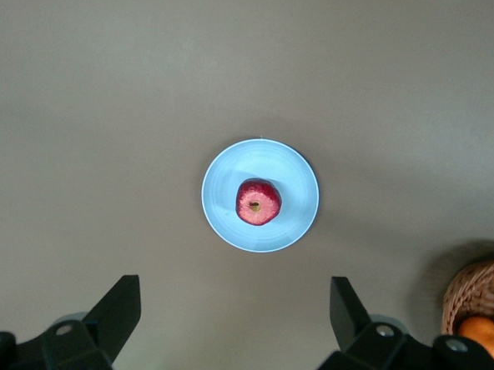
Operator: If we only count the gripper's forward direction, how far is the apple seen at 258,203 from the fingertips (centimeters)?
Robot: ~33.0 centimeters
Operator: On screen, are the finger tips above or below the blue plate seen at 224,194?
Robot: below
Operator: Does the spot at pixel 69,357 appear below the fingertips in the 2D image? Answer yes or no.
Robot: yes
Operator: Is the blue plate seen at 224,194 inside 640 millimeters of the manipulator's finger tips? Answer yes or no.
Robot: yes
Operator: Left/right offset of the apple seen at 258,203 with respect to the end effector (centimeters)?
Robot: right: 1.4 centimeters
